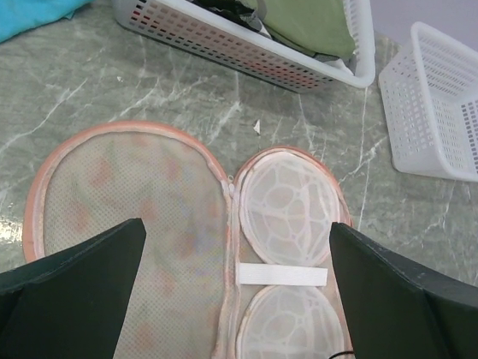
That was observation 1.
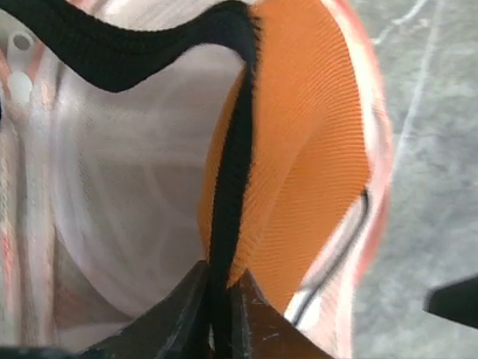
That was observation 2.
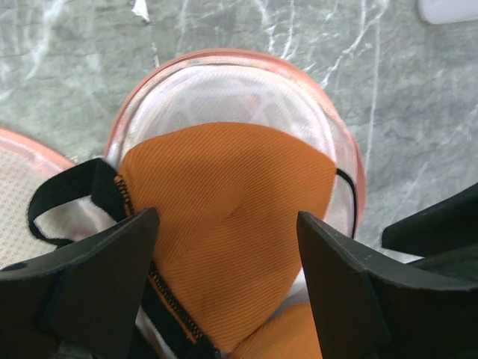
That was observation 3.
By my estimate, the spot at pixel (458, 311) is 4.5 cm from the camera.
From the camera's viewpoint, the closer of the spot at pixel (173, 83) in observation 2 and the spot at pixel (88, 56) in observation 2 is the spot at pixel (88, 56) in observation 2.
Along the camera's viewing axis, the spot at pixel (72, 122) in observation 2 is 15.6 cm out.
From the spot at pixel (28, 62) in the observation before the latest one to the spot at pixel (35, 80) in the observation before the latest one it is 0.9 cm.
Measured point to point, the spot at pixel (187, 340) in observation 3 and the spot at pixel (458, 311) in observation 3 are 13.5 cm apart.
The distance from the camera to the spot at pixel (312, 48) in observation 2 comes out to 14.0 cm.
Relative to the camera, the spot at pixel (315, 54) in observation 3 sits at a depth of 24.5 cm.
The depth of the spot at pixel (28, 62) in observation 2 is 15.8 cm.
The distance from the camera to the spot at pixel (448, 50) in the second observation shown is 31.8 cm.
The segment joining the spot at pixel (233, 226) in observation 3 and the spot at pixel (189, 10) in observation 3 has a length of 15.0 cm.
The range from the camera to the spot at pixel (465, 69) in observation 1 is 65.6 cm.
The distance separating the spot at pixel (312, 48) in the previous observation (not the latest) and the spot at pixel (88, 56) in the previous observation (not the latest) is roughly 7.5 cm.
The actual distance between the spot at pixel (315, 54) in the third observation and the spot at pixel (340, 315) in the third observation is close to 21.8 cm.
